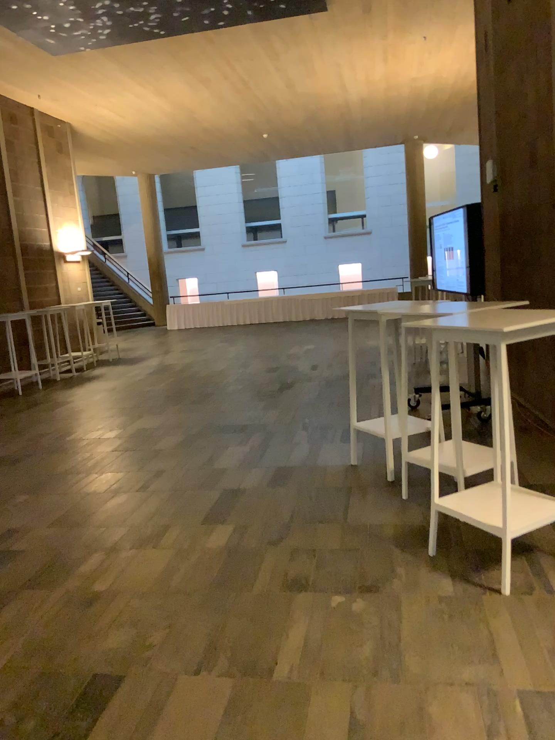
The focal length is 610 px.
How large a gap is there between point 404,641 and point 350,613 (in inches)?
11.9

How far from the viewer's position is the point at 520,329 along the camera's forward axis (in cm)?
259

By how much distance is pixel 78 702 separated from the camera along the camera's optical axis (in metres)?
2.20

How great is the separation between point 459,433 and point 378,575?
3.18ft

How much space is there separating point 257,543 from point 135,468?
1.80m

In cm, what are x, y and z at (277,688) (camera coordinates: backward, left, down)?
(-220, 0, 117)

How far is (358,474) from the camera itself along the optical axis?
4.37 metres

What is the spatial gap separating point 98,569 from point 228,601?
83 cm

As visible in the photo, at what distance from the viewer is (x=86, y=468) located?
195 inches

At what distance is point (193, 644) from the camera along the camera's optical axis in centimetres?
249

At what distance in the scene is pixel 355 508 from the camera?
3754 mm

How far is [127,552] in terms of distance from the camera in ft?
11.2

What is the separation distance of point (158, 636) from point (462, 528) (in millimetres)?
1728

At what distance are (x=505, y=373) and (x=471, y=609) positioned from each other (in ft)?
3.56

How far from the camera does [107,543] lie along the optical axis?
3541 mm

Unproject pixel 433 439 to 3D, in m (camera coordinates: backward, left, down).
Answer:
(-3.50, -0.90, 0.44)

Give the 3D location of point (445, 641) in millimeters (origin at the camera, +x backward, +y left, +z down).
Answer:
(-2365, -651, 1078)

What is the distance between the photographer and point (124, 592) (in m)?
2.96
